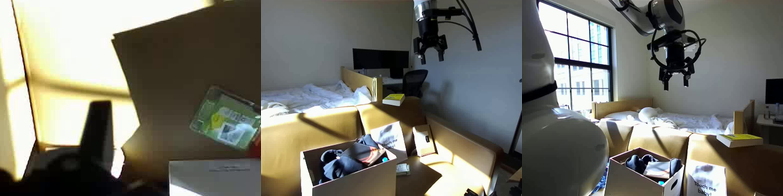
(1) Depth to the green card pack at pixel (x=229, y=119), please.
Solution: 893 mm
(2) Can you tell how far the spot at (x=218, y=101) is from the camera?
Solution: 888 mm
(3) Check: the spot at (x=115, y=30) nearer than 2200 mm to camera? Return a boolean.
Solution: true
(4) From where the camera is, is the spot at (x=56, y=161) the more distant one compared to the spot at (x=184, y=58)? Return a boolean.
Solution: false
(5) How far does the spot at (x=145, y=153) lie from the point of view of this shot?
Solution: 951 mm
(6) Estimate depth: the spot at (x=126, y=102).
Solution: 930 mm
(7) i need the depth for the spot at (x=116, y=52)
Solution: 904 mm
